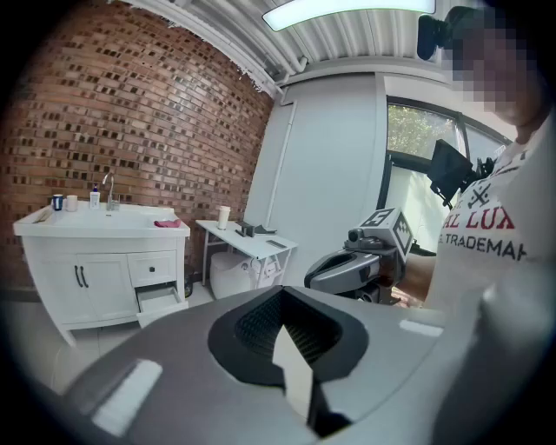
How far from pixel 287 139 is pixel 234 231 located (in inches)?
51.74

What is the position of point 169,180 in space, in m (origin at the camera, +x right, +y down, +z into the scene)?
(-1.025, -0.370, 0.981)

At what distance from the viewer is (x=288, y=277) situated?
4.374 feet

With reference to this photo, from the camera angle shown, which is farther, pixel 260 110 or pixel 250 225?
pixel 260 110

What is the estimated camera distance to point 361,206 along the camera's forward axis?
1034 millimetres

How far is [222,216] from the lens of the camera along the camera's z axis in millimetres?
1095

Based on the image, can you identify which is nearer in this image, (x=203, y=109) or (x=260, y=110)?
(x=203, y=109)

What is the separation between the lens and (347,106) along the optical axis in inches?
44.16

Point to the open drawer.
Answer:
(159, 297)

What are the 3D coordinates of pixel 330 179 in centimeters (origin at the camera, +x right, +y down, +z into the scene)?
(50.0, -40.1, 121.5)

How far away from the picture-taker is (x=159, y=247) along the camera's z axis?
23.97 inches

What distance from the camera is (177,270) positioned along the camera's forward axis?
71.0 centimetres

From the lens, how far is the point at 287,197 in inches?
57.65

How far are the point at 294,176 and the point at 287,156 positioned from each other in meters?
0.30

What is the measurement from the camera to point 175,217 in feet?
3.12

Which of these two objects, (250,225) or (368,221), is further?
(250,225)

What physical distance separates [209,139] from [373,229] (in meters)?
1.62

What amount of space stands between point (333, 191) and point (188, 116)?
1.62 m
